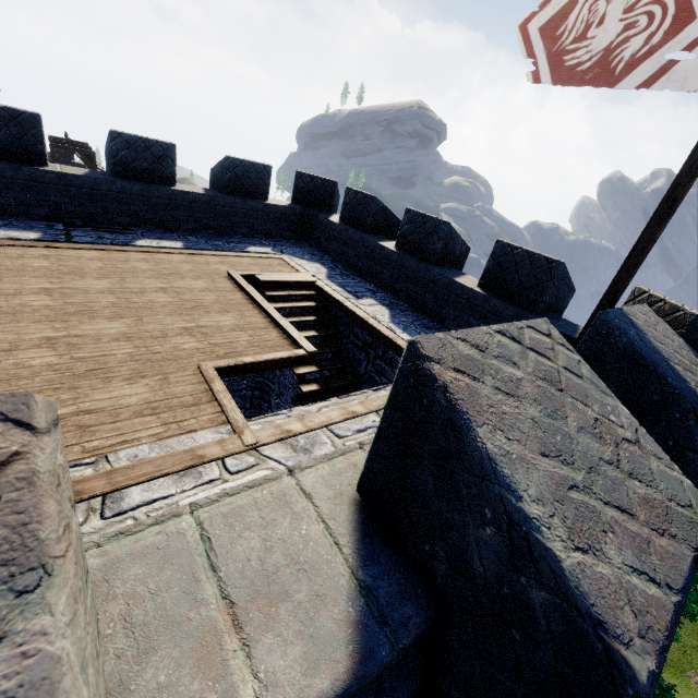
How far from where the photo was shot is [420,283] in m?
7.92

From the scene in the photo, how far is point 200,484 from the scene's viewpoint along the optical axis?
292 cm

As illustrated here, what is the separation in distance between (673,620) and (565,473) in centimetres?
54

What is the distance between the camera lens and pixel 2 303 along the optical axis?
451cm

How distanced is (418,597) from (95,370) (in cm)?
394

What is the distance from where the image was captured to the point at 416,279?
8008 mm

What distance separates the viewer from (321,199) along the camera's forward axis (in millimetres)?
11188

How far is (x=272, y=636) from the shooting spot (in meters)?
1.30

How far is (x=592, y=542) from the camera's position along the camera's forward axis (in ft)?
4.10

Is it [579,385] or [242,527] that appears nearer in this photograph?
[242,527]

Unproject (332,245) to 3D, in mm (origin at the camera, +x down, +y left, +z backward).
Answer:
(-3055, 501, -10344)

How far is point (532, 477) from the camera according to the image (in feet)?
4.32

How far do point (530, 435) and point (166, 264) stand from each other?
7.36 m

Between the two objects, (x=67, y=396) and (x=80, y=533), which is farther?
(x=67, y=396)

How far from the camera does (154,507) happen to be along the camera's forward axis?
2.66 meters

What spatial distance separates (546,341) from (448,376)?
102 cm

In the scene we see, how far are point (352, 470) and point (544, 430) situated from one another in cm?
107

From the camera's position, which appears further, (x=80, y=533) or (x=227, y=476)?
(x=227, y=476)

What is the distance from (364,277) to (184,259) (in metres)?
4.38

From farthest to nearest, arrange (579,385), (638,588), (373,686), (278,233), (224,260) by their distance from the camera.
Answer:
1. (278,233)
2. (224,260)
3. (579,385)
4. (373,686)
5. (638,588)

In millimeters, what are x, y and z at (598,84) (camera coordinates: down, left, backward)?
(-3466, -3266, -4574)

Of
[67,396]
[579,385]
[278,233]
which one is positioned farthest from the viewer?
[278,233]

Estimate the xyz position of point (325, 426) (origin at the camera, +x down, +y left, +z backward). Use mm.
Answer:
(870, 262, -3893)
